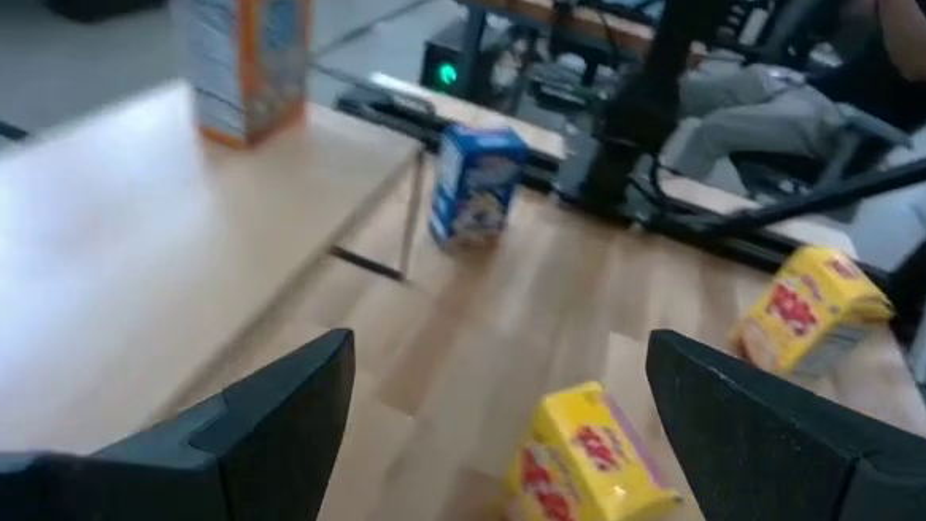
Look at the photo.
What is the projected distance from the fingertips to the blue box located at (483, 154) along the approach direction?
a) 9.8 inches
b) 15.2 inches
b
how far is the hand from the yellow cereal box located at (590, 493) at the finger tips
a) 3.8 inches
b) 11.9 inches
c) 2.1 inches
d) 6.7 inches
d
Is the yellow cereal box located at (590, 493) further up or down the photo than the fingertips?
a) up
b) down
b
